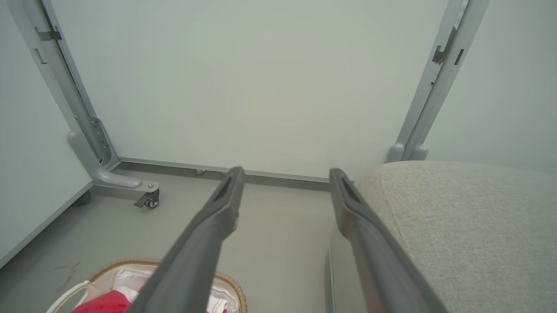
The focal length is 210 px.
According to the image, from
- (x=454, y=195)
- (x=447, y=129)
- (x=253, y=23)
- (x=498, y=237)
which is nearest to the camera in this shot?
(x=498, y=237)

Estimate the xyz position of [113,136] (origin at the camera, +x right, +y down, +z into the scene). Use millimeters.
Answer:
(-574, -68, 731)

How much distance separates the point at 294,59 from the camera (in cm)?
53.4

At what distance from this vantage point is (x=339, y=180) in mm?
98

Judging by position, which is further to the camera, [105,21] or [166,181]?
[166,181]

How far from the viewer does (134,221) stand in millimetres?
650

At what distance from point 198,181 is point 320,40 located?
0.63 m

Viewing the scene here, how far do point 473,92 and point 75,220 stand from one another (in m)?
1.19

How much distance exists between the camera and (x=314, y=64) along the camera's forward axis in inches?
21.07

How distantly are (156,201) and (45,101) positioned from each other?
389 mm

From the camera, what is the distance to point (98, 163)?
0.65 meters

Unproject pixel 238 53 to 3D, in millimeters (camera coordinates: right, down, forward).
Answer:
(-100, -261, 538)

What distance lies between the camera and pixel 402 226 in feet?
0.88

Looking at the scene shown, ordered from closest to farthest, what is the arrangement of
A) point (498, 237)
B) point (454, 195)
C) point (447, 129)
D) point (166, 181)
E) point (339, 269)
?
point (498, 237) → point (454, 195) → point (339, 269) → point (447, 129) → point (166, 181)

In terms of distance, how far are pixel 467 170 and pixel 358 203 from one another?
37.1 cm

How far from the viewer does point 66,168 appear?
576mm

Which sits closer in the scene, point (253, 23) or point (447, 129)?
point (253, 23)

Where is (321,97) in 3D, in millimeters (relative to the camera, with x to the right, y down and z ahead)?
(119, -159, 580)

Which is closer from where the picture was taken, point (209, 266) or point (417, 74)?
point (209, 266)

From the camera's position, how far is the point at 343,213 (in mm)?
84

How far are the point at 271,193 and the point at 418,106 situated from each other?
524 millimetres

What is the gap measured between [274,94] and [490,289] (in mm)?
540

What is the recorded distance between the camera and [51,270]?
1.678 ft
